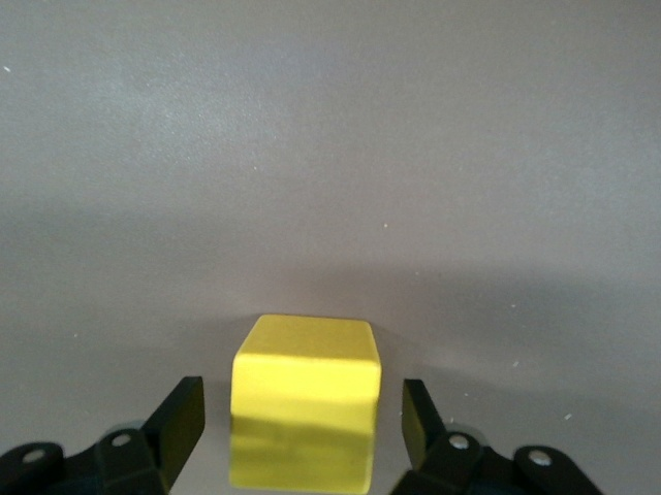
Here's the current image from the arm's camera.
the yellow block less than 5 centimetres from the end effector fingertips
yes
